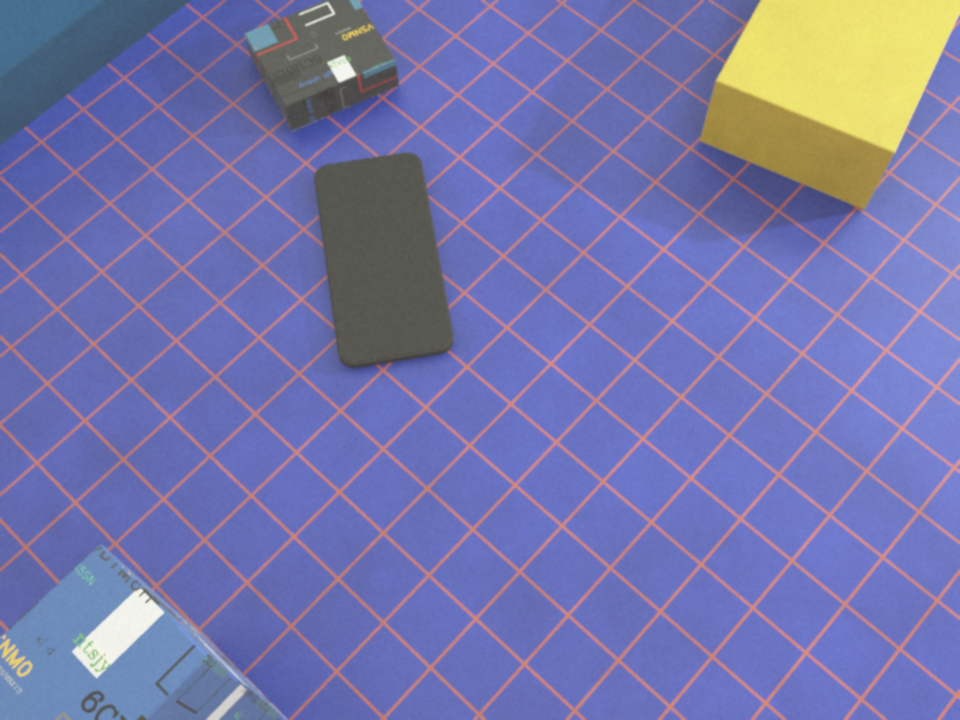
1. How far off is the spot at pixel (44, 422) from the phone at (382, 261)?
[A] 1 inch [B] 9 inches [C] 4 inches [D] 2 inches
[B]
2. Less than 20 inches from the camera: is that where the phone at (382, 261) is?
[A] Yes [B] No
[B]
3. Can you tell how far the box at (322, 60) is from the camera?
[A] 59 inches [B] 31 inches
[B]
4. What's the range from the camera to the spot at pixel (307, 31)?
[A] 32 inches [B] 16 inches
[A]
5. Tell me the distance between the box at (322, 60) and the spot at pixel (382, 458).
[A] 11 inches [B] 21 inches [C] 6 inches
[A]
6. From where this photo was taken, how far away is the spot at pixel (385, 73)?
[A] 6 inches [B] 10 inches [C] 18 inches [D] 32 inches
[D]
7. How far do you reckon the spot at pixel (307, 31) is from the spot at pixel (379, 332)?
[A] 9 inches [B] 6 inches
[A]
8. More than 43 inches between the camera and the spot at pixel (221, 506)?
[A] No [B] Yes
[A]
